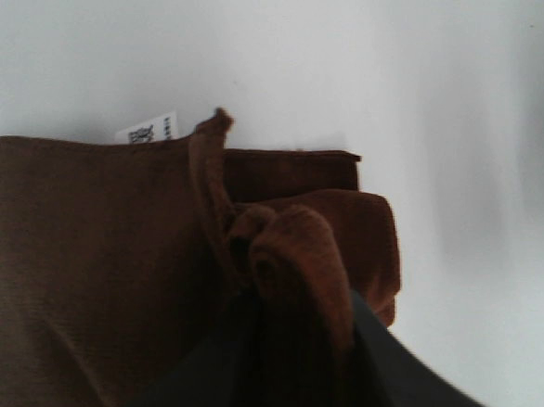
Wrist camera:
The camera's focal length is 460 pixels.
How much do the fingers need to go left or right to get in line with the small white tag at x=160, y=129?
6.6 cm left
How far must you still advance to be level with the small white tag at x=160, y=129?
12.7 cm
